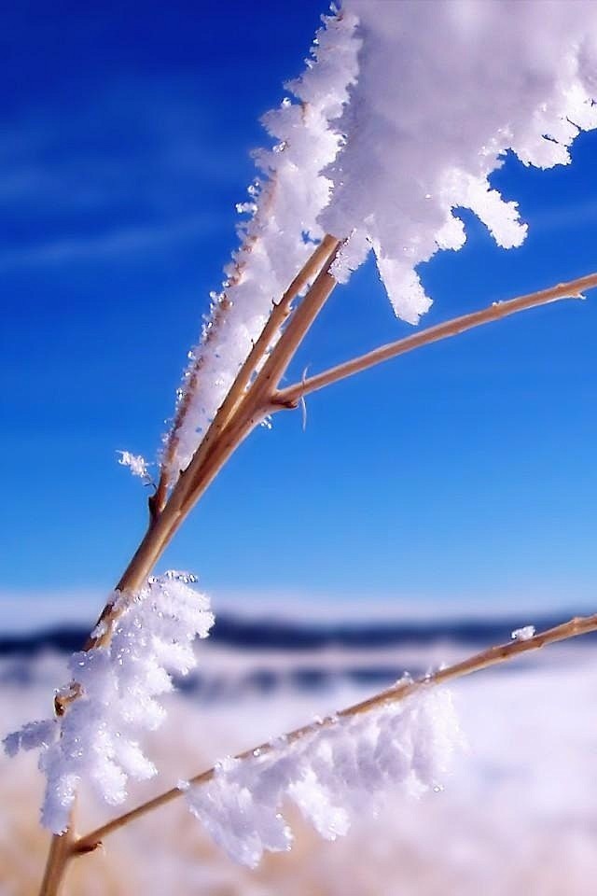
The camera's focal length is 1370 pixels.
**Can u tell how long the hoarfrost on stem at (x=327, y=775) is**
around 1.3 in

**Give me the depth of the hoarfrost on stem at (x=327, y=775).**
around 6.8 in

